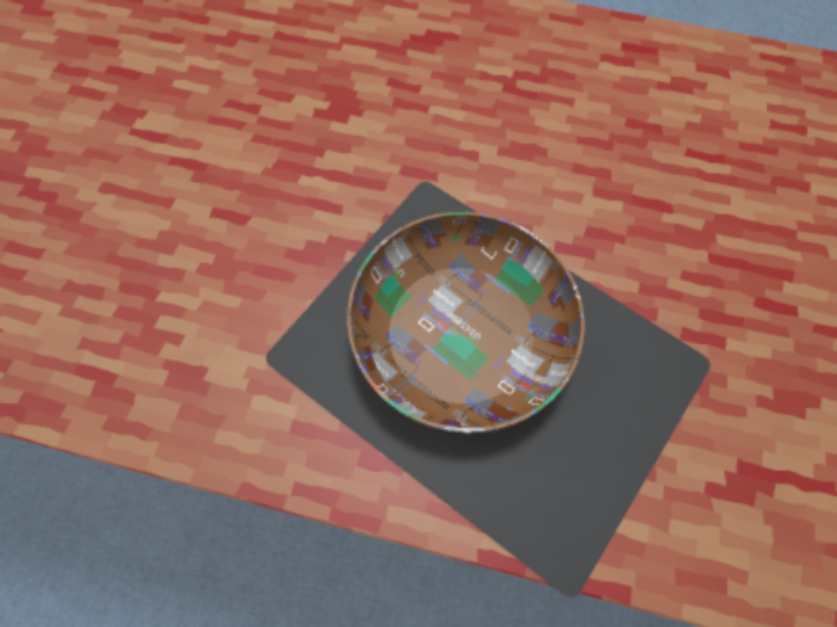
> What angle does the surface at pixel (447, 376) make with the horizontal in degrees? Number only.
0
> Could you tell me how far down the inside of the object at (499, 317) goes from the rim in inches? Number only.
2
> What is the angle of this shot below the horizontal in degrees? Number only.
68
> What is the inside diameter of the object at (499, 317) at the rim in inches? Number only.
8
